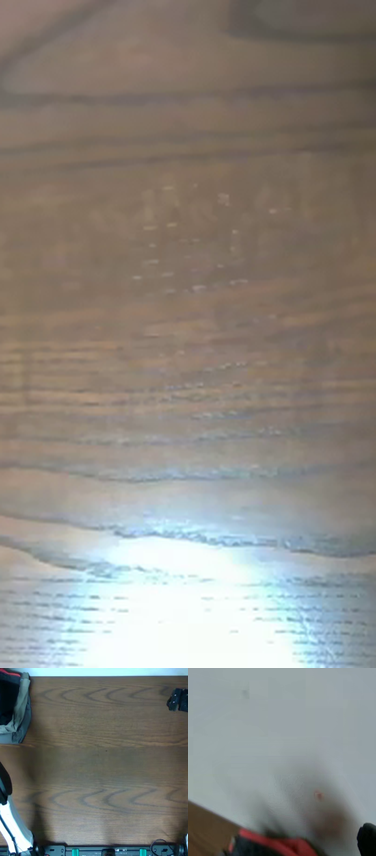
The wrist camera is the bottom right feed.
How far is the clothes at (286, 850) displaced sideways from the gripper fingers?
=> Right by 0.025 m.
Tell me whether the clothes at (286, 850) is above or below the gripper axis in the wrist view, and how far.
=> Down by 0.162 m.
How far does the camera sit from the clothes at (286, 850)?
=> 0.280 m.
